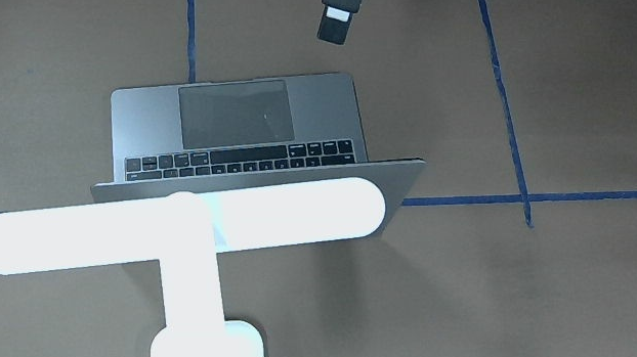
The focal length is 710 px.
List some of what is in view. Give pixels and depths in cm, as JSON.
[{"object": "grey laptop", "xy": [173, 139], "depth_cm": 86.1}]
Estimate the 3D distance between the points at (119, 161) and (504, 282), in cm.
47.1
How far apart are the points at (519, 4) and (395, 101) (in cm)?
24.0
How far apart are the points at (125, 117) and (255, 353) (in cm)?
32.1
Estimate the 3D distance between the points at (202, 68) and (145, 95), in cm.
8.4
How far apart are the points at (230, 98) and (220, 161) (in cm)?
8.5
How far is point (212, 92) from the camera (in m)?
0.885
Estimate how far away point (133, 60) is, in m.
0.918
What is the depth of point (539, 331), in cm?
79.2
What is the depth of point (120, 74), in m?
0.903
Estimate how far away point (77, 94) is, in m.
0.890
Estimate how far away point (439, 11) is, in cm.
96.6
